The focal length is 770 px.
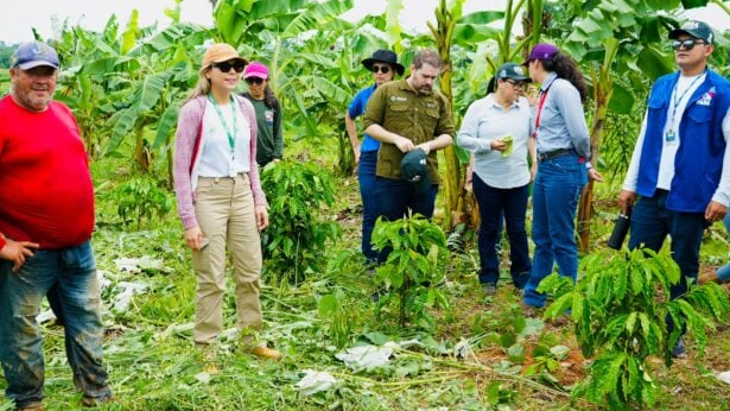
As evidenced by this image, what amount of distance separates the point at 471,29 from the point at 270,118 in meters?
2.90

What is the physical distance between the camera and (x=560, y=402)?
4.40 meters

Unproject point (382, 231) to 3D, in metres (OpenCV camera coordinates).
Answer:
(0.12, 0.17, 5.22)

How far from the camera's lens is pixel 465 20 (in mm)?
8892

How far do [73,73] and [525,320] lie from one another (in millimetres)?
8283

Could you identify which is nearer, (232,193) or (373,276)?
(232,193)

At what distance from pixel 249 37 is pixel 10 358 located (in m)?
6.78

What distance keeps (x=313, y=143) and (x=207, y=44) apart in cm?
252

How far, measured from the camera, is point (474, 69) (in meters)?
8.25

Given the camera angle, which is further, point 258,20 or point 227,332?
point 258,20

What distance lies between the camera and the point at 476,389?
4.57m

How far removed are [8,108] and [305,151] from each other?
1076cm

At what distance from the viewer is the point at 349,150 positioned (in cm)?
1193

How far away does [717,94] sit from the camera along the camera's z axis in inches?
180

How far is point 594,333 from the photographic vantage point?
4.10m

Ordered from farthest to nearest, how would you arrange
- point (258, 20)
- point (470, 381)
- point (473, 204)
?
point (258, 20) → point (473, 204) → point (470, 381)

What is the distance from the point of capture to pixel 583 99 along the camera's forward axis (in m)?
5.83

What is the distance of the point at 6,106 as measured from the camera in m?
3.54

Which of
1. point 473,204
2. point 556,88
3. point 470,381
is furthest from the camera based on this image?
point 473,204

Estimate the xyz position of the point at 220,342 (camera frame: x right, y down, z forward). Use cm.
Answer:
(-95, 90, 502)

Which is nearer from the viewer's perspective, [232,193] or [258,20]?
[232,193]

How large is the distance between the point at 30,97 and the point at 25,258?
0.76 meters

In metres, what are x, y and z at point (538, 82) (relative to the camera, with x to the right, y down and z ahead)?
(1.29, -0.91, 5.73)
